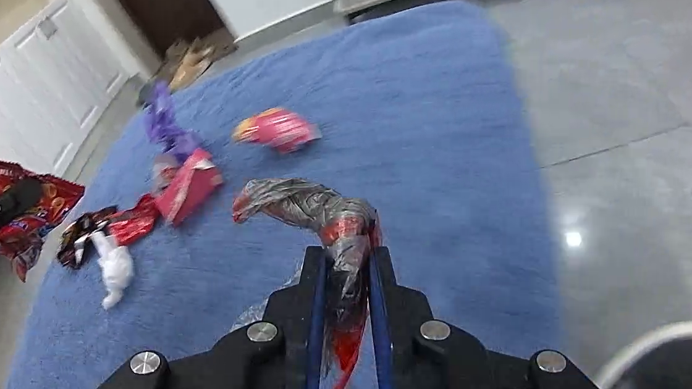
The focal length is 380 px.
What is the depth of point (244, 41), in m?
1.84
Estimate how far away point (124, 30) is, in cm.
226.0
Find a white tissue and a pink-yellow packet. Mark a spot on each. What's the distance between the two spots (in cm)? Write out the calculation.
White tissue: pixel (117, 267), depth ≈ 29.7 cm
Pink-yellow packet: pixel (278, 128), depth ≈ 32.1 cm
Offset in the image plane ≈ 19.9 cm
Depth offset = 32.1 - 29.7 = 2.4 cm
Total distance = √(offset in the image plane² + depth offset²) = √(19.9² + 2.4²) = 20.0 cm
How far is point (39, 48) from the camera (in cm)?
167.9
